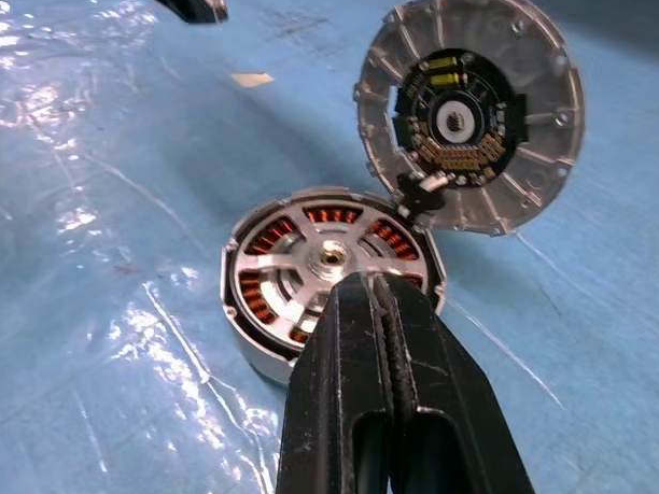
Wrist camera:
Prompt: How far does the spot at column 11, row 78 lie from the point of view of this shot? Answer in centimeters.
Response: roughly 33.2 cm

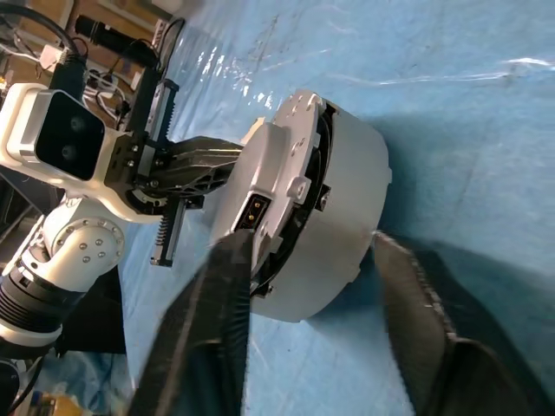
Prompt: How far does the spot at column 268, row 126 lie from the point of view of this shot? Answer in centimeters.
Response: roughly 12.9 cm

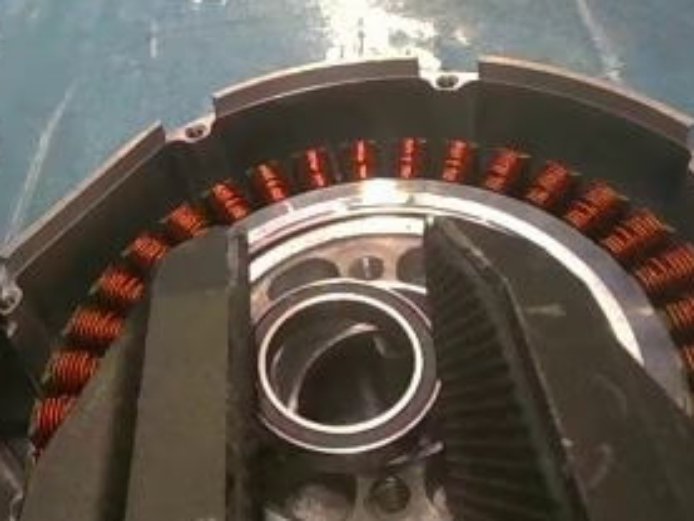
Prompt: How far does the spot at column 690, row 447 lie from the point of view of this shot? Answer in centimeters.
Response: roughly 6.8 cm

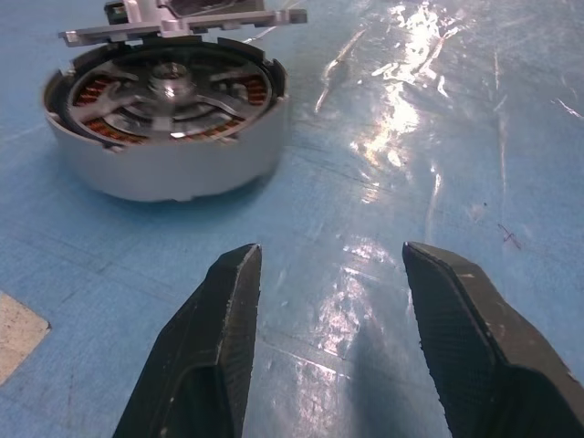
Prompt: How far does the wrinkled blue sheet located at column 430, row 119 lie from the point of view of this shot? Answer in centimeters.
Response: roughly 20.5 cm

